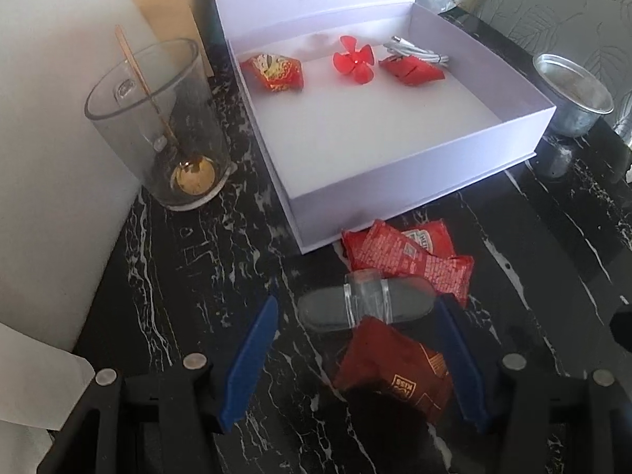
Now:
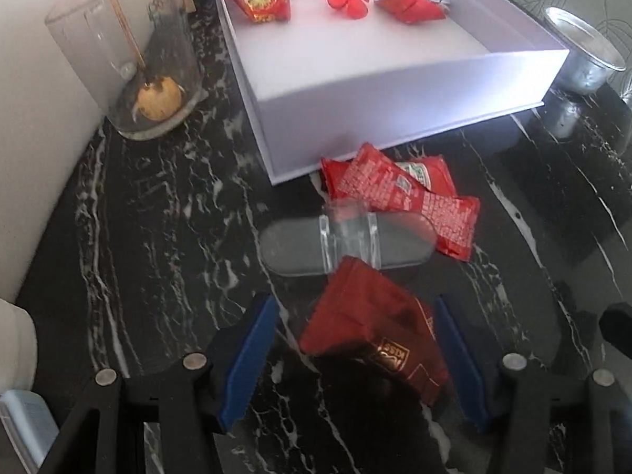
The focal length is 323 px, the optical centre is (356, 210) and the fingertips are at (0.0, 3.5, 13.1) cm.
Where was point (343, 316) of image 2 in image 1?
[364, 359]
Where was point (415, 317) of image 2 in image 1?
[419, 358]
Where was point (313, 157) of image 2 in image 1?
[334, 230]
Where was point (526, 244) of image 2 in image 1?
[514, 290]
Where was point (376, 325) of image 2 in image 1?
[390, 366]
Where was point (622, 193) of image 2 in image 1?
[609, 231]
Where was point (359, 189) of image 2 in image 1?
[373, 259]
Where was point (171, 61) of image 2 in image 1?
[197, 130]
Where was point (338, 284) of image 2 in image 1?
[360, 337]
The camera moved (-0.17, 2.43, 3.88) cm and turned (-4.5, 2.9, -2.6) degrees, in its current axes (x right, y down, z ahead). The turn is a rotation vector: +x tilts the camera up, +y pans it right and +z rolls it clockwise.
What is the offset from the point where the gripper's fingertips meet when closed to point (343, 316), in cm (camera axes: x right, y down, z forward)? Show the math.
Match in image 1: (364, 359)
Lens distortion: too large to triangulate
Depth by eye ≈ 11.6 cm
Right of the camera ≈ -0.5 cm
Down from the camera ≈ 4.0 cm
From the fingertips = (right, down, depth) − fingertips = (-0.5, 4.0, 11.6) − (0.0, 3.5, 13.1) = (-0.5, 0.5, -1.5) cm
Is that point where the fingertips would close? yes
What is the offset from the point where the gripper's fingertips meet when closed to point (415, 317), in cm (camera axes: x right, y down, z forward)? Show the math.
Match in image 1: (419, 358)
Lens distortion: too large to triangulate
Depth by eye ≈ 12.5 cm
Right of the camera ≈ 2.4 cm
Down from the camera ≈ 4.4 cm
From the fingertips = (right, down, depth) − fingertips = (2.4, 4.4, 12.5) − (0.0, 3.5, 13.1) = (2.4, 0.9, -0.6) cm
Is that point where the fingertips would close? maybe
